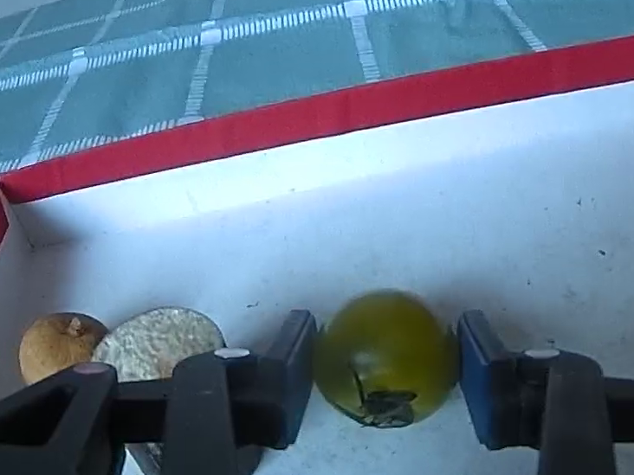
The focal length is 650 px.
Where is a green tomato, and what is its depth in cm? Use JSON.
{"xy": [388, 356], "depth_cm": 13.9}
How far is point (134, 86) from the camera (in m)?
0.34
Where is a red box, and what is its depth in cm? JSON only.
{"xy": [253, 125], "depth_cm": 22.9}
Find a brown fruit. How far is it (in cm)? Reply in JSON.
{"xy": [57, 345], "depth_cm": 15.2}
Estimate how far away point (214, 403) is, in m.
0.08
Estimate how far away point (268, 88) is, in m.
0.32
